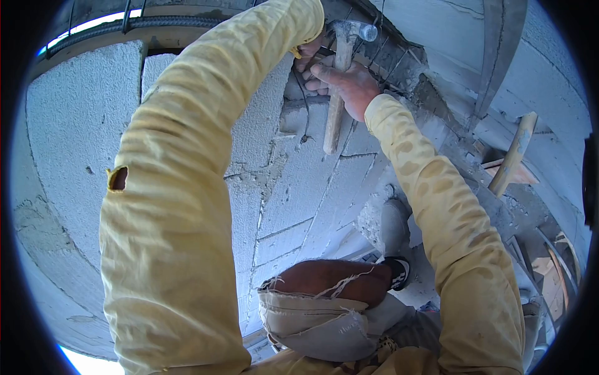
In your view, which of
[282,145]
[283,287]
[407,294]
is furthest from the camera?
[407,294]

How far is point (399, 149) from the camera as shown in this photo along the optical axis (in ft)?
0.75

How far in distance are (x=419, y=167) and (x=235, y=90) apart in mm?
216

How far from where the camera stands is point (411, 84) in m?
0.50

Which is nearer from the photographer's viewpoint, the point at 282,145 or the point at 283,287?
the point at 283,287

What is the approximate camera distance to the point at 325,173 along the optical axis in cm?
47.2

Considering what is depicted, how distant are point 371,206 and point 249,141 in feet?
1.49

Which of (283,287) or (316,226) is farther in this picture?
(316,226)

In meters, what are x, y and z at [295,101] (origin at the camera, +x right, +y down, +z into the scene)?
(-0.016, -0.143, 0.319)

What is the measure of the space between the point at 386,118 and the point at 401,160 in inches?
2.36

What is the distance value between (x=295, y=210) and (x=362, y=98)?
32.6cm

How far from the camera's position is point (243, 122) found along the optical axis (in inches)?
9.77

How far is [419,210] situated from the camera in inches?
8.31

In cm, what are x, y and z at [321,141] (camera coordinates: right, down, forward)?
(3.4, -8.2, 38.2)

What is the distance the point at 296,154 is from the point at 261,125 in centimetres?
10.7

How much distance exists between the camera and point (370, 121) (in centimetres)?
25.8

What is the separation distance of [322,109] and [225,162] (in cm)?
22.7

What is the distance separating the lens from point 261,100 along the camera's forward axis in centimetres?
24.4

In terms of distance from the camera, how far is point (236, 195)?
0.33 m

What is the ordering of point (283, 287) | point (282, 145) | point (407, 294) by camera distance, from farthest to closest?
1. point (407, 294)
2. point (282, 145)
3. point (283, 287)

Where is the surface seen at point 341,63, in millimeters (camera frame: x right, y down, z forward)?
(56, -178, 244)

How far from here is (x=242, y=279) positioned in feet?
1.77
